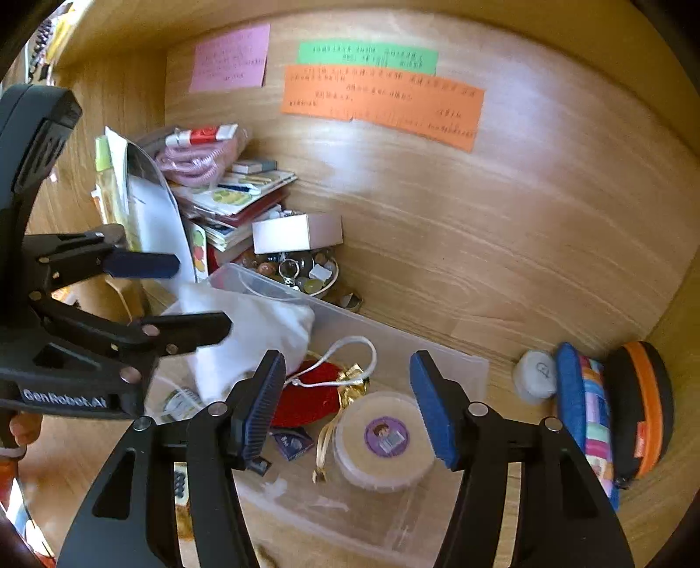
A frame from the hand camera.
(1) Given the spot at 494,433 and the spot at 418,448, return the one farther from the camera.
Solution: The spot at 418,448.
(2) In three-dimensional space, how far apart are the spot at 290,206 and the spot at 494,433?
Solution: 314 mm.
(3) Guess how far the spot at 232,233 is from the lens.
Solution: 253 mm.
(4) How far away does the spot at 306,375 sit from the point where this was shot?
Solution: 211 mm.
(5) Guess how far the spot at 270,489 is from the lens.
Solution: 163 mm.
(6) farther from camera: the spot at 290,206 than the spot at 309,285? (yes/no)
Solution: Yes.
